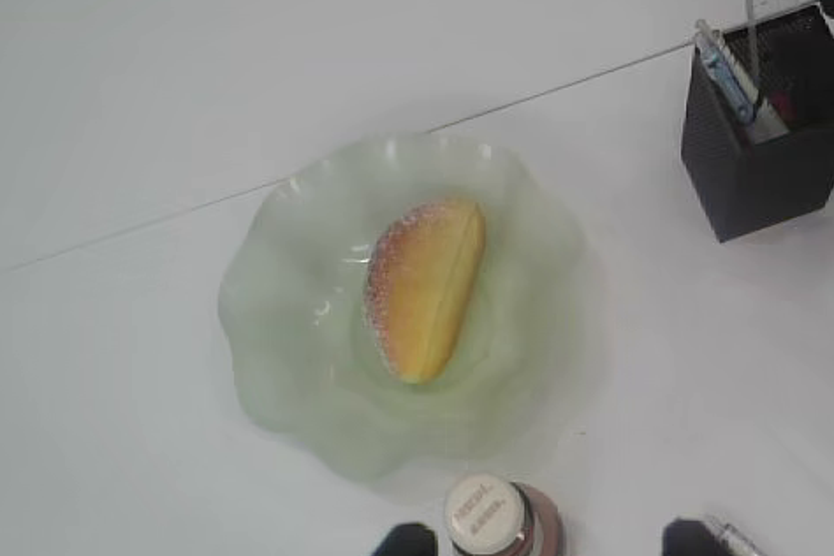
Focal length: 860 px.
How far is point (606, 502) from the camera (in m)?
0.507
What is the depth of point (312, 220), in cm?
54.7
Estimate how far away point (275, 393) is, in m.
0.502
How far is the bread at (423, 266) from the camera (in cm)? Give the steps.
Actual size ≈ 10.8 cm
Opposite edges: (394, 373), (442, 200)
Size in the image = √((442 - 394)² + (373 - 200)²) = 180 px
Depth = focal length × actual size / size in the image = 860 × 10.8 / 180 = 51.6 cm
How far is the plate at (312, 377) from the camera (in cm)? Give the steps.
Actual size ≈ 20.8 cm
Opposite edges: (227, 336), (576, 269)
Size in the image = √((576 - 227)² + (336 - 269)²) = 355 px
Depth = focal length × actual size / size in the image = 860 × 20.8 / 355 = 50.4 cm
